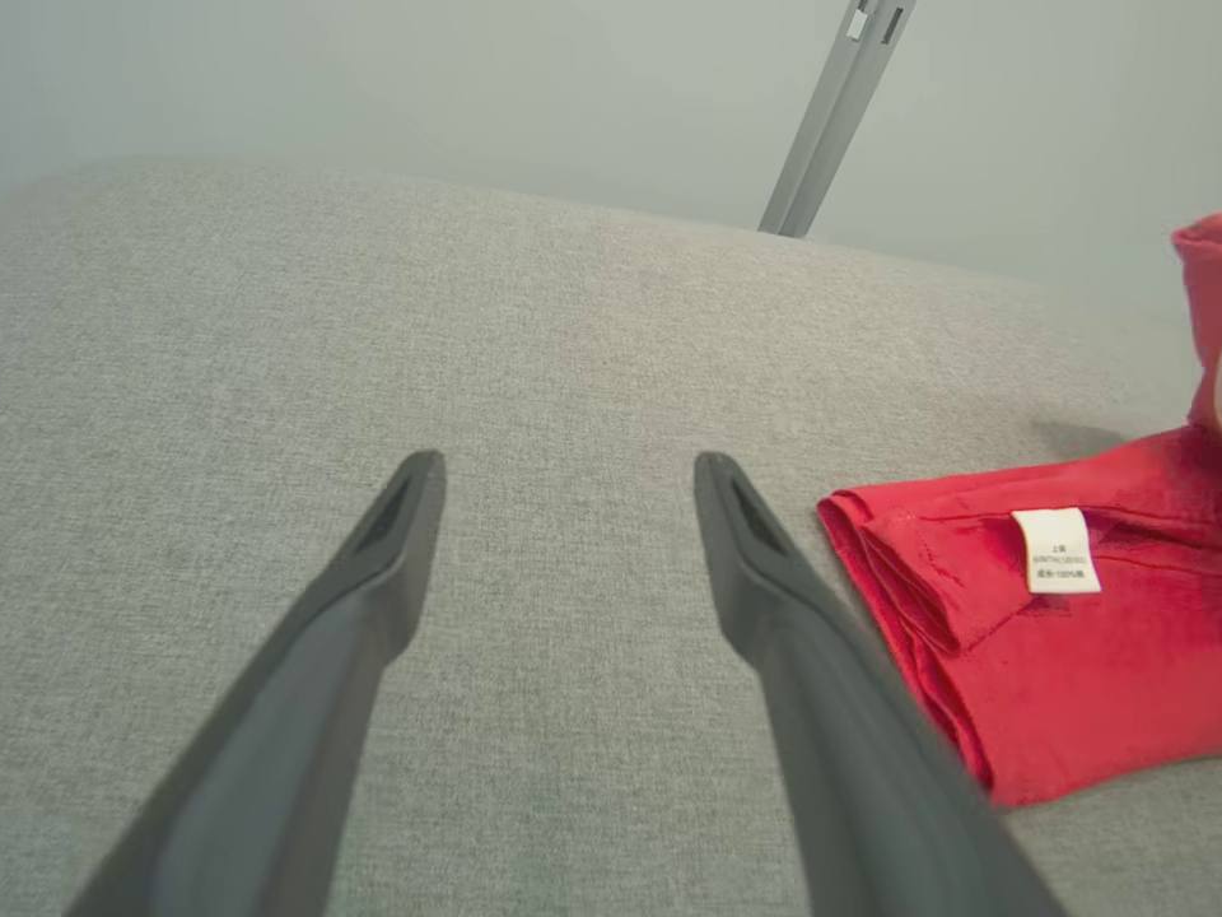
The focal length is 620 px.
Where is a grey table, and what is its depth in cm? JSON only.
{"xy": [246, 355], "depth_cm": 25.7}
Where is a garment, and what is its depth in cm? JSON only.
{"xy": [1111, 664], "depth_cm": 20.9}
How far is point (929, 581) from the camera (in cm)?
20.6
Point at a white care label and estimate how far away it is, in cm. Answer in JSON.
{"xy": [1055, 550], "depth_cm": 21.7}
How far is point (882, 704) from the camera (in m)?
0.063
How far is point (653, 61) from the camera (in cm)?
64.9
